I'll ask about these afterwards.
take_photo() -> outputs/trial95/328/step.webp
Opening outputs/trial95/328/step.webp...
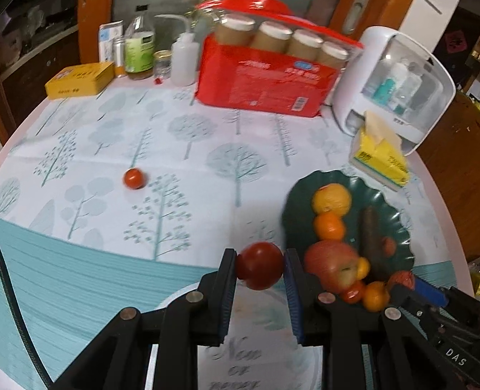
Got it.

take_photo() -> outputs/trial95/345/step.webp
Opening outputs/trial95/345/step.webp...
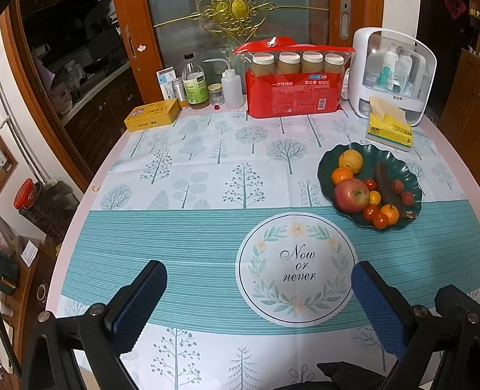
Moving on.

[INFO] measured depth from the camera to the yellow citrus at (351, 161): 41.5cm
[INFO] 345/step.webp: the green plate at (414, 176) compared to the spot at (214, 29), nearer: The green plate at (414, 176)
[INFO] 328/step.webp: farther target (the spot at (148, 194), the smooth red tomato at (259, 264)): The spot at (148, 194)
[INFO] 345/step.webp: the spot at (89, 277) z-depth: 36.2cm
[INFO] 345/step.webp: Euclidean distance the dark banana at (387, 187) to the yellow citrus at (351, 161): 9.4cm
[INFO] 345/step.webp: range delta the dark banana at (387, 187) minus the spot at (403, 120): -10.8cm
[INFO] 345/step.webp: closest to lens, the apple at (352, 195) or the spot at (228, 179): The apple at (352, 195)
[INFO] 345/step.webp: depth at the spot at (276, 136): 56.3cm
